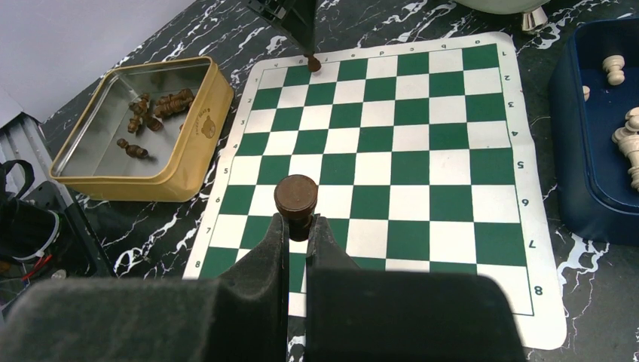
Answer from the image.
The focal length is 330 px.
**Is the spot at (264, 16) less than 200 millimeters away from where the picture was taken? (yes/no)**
no

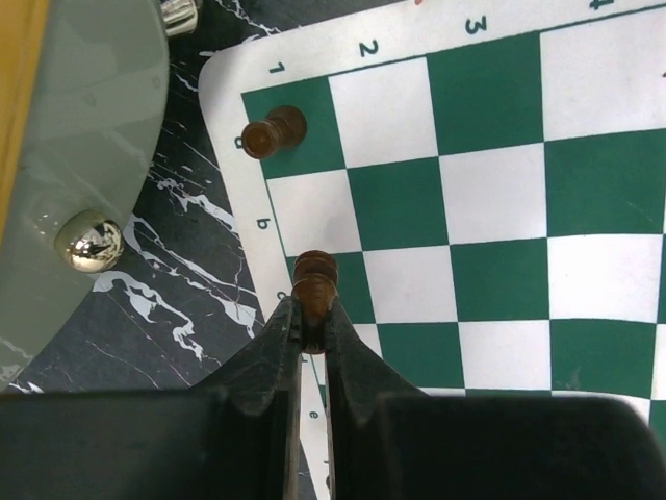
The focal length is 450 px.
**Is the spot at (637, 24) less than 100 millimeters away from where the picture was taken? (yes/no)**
no

